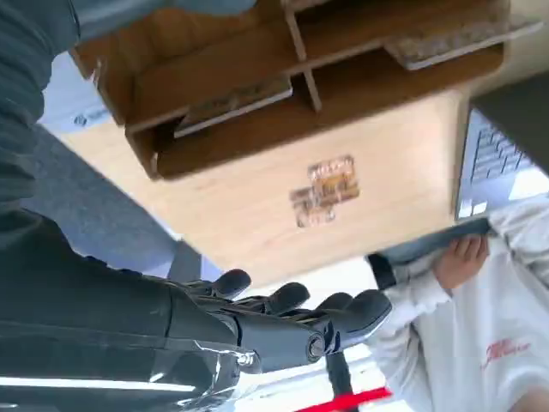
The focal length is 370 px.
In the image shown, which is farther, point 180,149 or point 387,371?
point 387,371

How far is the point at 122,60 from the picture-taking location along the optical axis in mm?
226

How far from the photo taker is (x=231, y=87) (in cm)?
19.3

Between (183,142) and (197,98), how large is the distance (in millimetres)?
35

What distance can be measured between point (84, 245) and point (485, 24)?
1931 mm

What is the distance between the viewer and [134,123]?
0.657 ft

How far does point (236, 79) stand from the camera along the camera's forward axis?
0.20 metres

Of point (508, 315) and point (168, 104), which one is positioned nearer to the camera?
point (168, 104)

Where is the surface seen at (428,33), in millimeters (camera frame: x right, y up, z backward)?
(72, 81, -170)

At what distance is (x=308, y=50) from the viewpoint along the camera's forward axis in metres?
0.19

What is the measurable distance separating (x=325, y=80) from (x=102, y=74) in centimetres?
12.2

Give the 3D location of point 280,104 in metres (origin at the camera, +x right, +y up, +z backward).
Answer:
(0.003, 0.059, -0.217)

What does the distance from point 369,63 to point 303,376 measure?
12.318ft

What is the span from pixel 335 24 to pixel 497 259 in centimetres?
88.5

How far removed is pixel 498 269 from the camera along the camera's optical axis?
34.74 inches

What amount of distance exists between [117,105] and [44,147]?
132.8 cm

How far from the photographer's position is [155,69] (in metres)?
0.24

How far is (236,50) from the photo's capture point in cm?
22.3

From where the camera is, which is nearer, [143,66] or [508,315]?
[143,66]

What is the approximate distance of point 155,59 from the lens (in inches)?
9.87

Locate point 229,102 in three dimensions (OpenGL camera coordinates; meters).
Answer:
(-0.022, 0.051, -0.184)
